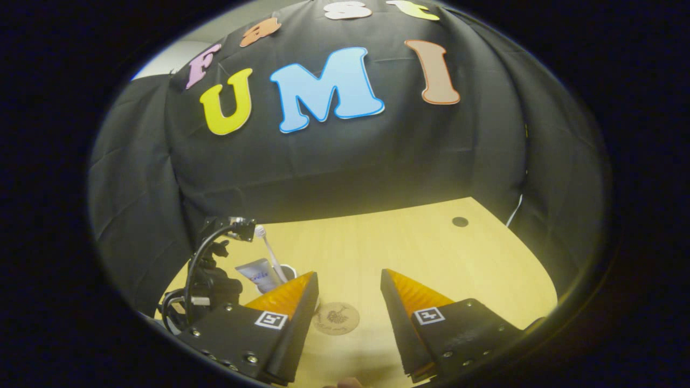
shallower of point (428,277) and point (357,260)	point (428,277)
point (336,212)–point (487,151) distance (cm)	69.4
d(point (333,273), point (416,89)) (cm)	69.6
